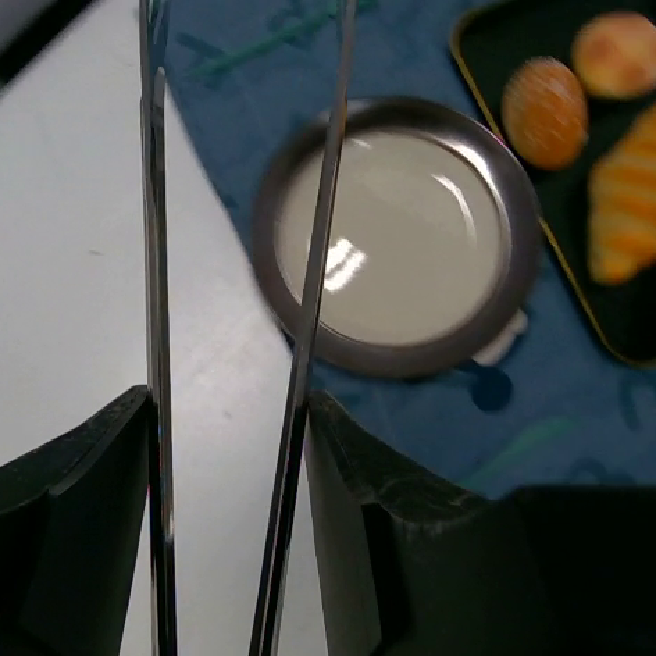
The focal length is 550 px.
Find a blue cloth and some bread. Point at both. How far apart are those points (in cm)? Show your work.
Blue cloth: pixel (556, 413), depth ≈ 41.9 cm
Bread: pixel (544, 103), depth ≈ 40.5 cm
Offset across the image ≈ 23.5 cm
Depth offset = 41.9 - 40.5 = 1.4 cm
Straight-line distance = √(offset across the image² + depth offset²) = √(23.5² + 1.4²) = 23.5 cm
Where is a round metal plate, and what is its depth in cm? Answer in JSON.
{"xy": [423, 118], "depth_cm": 43.3}
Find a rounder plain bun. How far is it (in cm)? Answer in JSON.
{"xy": [621, 56], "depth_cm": 41.2}
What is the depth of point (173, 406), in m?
0.447
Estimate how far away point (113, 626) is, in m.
0.107
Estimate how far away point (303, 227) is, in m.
0.439
